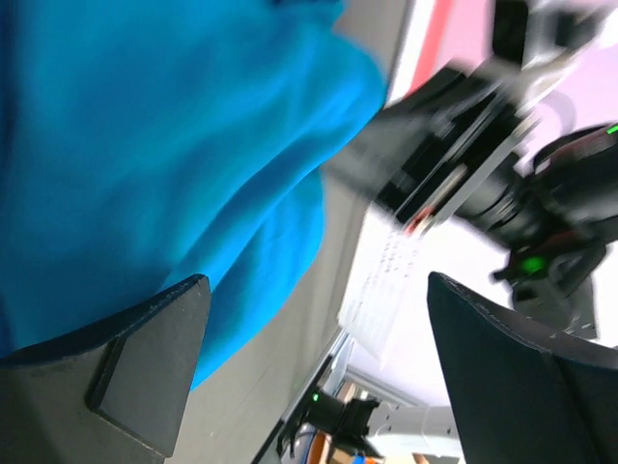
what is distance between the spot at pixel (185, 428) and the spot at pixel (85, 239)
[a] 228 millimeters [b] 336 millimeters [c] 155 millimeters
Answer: [a] 228 millimeters
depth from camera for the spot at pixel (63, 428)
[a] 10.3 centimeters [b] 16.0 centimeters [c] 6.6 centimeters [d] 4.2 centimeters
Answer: [c] 6.6 centimeters
